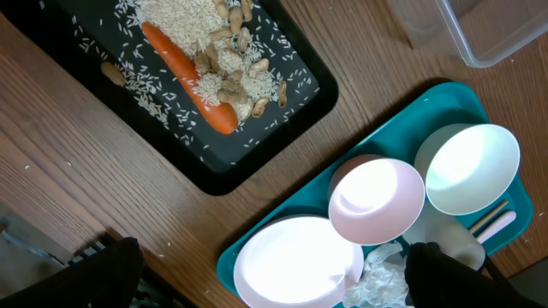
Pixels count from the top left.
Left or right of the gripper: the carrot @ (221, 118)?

left

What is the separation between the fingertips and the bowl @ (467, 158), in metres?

0.377

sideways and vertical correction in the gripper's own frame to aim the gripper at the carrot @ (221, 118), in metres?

left: 0.056; down: 0.023

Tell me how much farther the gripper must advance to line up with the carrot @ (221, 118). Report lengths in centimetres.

20.9

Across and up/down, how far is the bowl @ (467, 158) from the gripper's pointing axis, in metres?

right: 0.258; down: 0.095

